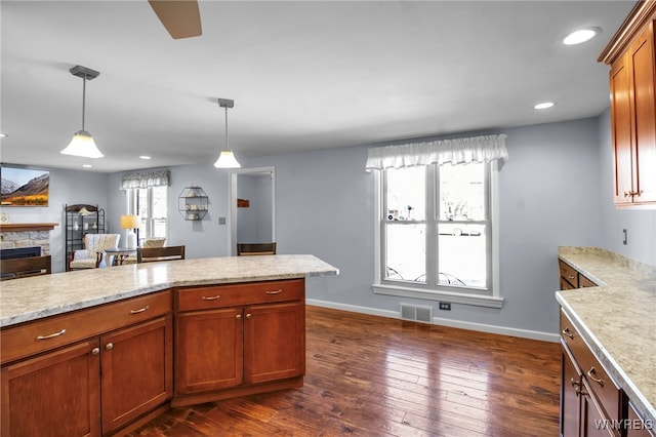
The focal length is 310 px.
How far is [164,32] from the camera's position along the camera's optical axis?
1670 millimetres

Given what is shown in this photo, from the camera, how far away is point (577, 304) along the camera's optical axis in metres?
1.47

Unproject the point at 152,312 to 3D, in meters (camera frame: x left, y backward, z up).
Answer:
(1.10, -1.95, -0.58)

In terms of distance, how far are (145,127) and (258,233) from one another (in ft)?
13.5

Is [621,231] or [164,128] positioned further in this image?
[164,128]

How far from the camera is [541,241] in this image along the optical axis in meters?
3.38

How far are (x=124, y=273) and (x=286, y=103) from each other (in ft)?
6.08

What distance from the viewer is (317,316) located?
4219 millimetres

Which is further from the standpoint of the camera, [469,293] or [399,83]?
[469,293]

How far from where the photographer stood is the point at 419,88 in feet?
7.97

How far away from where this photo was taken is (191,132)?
3.71 metres

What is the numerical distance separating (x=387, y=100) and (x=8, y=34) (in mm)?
2432

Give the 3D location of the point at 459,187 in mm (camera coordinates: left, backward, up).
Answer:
(-1618, -3846, 384)

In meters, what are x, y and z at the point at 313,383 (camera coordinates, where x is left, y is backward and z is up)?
(0.12, -2.50, -1.32)

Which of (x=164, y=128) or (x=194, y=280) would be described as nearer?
(x=194, y=280)

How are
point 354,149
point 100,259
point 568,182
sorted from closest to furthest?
point 568,182 < point 354,149 < point 100,259

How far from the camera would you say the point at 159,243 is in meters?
5.82

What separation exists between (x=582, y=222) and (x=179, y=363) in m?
3.90

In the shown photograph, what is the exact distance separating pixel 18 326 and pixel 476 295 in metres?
3.88

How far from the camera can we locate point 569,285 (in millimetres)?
2809

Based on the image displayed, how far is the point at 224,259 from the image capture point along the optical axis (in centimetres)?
299

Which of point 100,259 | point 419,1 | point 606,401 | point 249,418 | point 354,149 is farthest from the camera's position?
point 100,259

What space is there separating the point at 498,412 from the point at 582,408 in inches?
38.3
